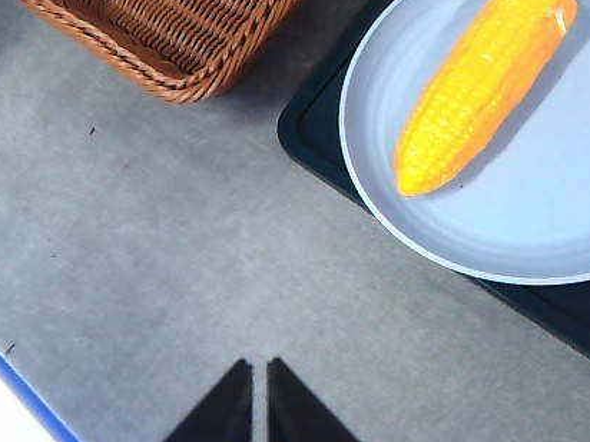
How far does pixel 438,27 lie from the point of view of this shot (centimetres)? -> 39.1 centimetres
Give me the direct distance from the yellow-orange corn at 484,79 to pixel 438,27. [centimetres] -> 7.2 centimetres
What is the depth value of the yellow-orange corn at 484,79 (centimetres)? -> 33.4 centimetres
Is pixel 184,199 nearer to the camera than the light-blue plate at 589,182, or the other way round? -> the light-blue plate at 589,182
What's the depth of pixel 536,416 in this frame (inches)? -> 12.7 inches
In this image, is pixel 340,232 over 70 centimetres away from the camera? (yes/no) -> no
